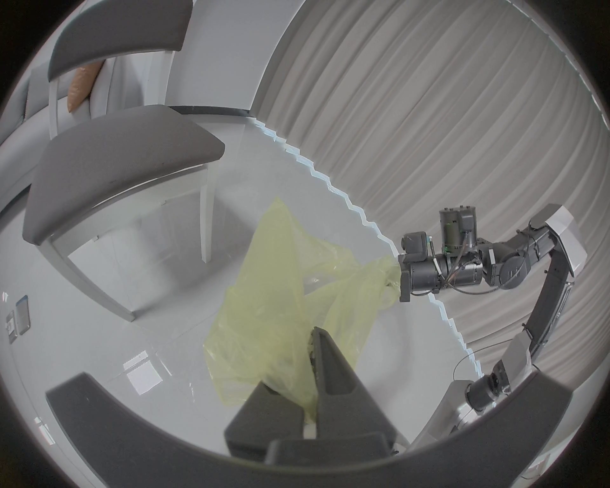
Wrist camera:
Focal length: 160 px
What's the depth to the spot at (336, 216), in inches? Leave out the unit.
45.9
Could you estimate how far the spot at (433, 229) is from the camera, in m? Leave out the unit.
1.047
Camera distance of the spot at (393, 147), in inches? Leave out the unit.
39.6
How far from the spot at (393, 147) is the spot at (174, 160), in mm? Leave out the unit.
1303
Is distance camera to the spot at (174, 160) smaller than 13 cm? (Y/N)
N
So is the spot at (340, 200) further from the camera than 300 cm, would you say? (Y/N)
N
